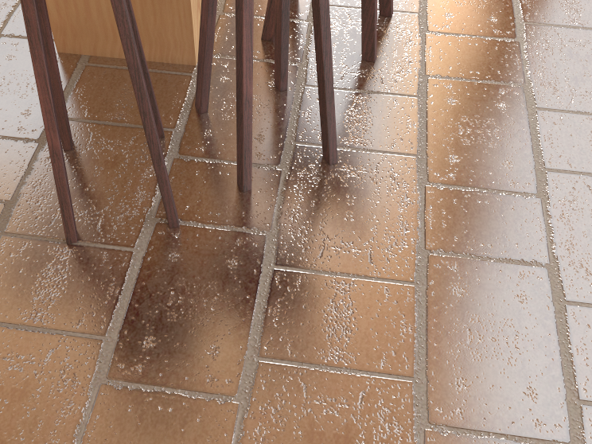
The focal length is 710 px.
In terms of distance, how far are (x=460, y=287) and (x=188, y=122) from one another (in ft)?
3.48

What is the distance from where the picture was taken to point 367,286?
2.01 metres

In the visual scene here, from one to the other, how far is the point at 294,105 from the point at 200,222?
2.01ft

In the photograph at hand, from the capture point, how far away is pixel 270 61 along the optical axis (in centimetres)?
264

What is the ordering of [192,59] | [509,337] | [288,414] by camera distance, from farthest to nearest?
1. [192,59]
2. [509,337]
3. [288,414]

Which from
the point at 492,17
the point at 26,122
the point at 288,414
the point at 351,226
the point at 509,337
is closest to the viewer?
the point at 288,414

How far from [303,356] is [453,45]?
1.48 m

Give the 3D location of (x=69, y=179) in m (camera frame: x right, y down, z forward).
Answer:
(-0.72, -0.14, 2.23)

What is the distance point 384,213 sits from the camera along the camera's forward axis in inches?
86.0

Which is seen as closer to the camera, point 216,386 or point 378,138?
point 216,386

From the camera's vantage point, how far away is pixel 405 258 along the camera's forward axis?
81.8 inches

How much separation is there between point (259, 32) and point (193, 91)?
0.43 metres

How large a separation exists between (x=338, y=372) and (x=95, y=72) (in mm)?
1468

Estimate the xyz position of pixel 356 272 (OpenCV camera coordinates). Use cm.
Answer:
(17, 15, 204)

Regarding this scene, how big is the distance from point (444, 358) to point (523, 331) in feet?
0.79

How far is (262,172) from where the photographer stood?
7.47 ft

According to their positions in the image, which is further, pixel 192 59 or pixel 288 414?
pixel 192 59

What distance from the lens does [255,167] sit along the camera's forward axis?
7.51 ft

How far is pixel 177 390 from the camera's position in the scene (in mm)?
1779

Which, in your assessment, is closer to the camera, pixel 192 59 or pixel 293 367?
pixel 293 367

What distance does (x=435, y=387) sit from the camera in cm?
182

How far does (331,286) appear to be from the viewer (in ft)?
6.57

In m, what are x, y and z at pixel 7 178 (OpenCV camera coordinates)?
(-0.92, -0.14, 2.22)
